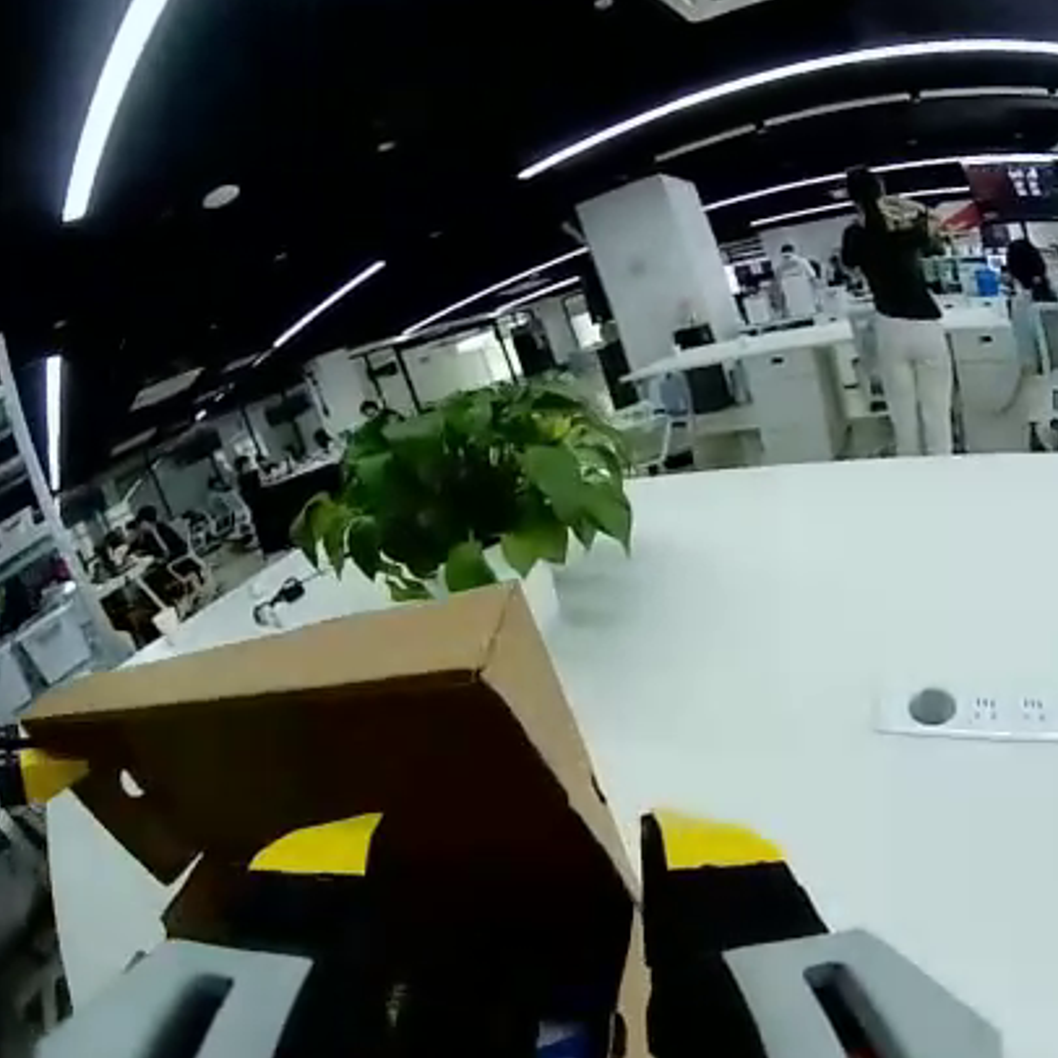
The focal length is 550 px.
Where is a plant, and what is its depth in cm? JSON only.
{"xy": [514, 465], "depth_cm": 52.1}
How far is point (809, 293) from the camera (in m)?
3.967
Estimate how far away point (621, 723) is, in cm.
44.2
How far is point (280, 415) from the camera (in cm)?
558.3
